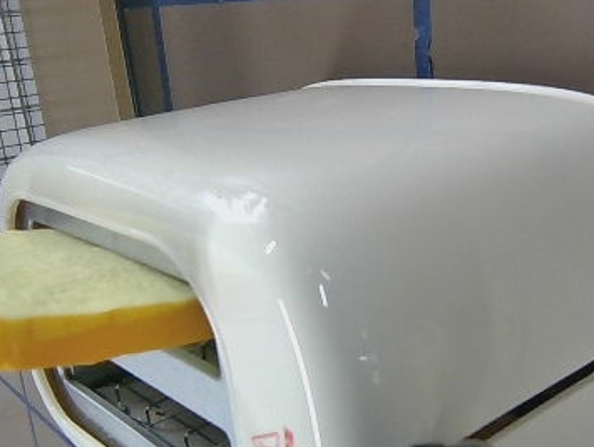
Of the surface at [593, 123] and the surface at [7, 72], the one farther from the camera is the surface at [7, 72].
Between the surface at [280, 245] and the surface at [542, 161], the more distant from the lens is the surface at [542, 161].
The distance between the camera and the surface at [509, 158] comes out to 8 inches.
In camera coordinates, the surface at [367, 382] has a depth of 7 inches.
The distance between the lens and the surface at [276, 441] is 7 inches.
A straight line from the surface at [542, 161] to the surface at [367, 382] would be 3 inches long.
